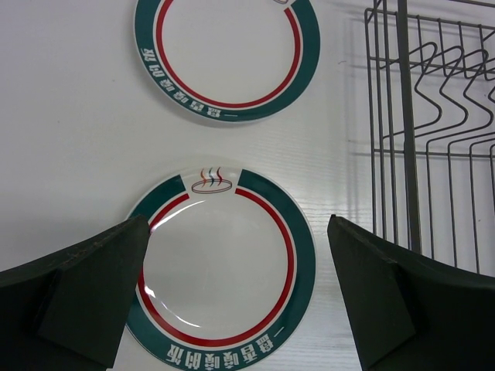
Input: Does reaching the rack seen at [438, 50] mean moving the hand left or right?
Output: Right
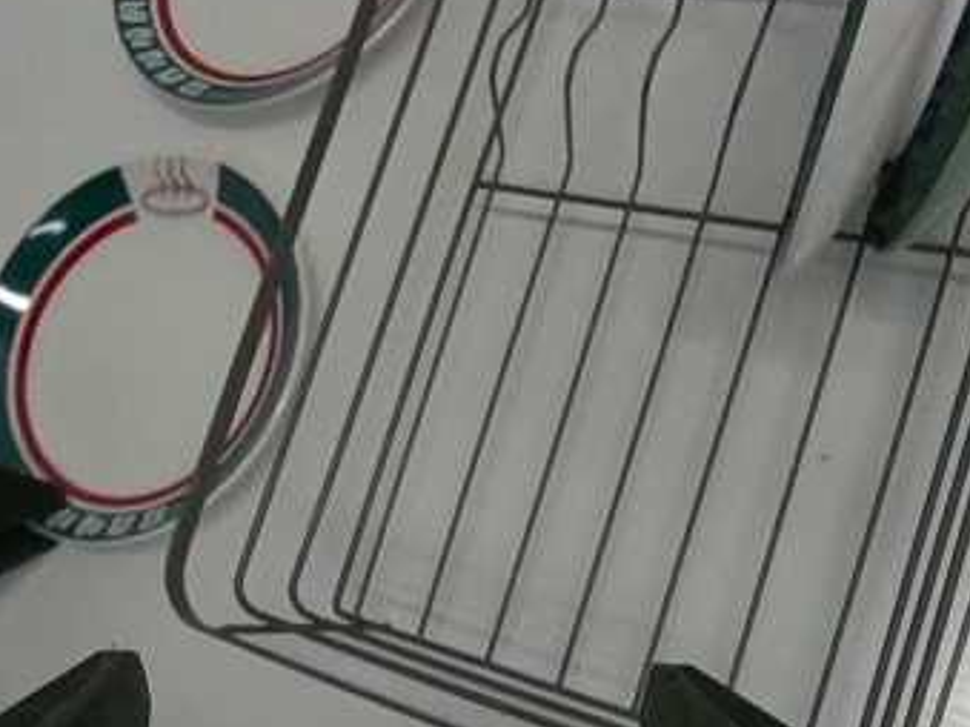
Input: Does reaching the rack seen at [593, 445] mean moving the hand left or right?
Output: Right
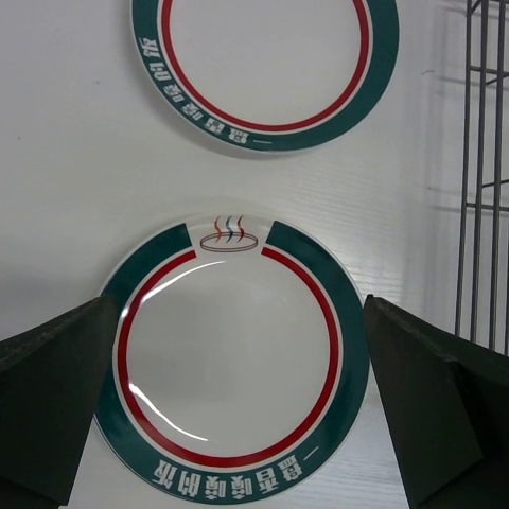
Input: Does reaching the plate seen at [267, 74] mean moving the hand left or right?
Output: Right
